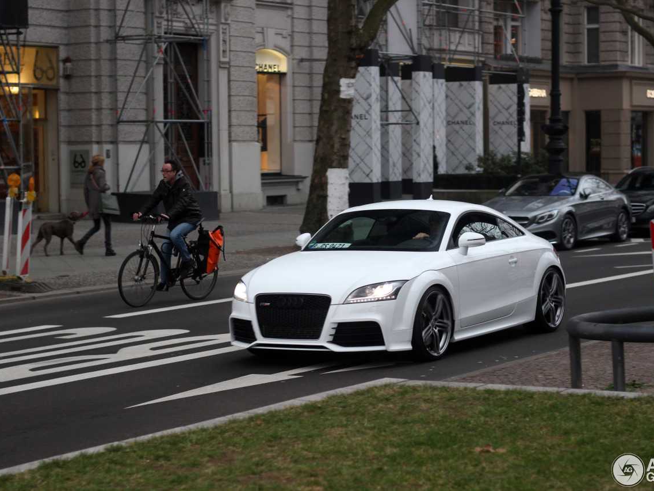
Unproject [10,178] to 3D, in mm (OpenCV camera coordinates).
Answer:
(-4428, -940, 14514)

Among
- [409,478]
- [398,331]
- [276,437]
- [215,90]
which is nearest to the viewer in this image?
[409,478]

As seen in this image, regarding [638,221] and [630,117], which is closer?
[638,221]

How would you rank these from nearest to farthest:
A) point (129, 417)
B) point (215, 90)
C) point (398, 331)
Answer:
point (129, 417) < point (398, 331) < point (215, 90)

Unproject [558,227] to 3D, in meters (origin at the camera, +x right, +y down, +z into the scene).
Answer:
(4.34, -0.33, 19.45)

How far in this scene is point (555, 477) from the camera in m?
4.83

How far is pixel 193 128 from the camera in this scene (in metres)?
29.9

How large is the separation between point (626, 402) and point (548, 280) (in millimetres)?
4509

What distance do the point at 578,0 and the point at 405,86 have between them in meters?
8.81

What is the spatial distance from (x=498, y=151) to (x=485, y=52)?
4.38m

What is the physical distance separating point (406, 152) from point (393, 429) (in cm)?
2946

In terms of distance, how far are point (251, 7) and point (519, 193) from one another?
41.1ft

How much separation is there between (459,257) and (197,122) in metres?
18.4

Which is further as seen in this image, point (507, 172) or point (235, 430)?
point (507, 172)

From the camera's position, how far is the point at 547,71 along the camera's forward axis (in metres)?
43.4

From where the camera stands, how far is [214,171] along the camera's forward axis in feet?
97.1

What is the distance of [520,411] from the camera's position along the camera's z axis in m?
6.19

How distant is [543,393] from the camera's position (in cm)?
663

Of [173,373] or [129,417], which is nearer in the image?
[129,417]

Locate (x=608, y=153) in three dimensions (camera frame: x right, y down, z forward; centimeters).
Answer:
(1253, -407, 4623)

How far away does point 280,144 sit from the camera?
33408mm

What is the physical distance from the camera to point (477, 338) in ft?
33.9

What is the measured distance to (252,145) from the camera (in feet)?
99.5
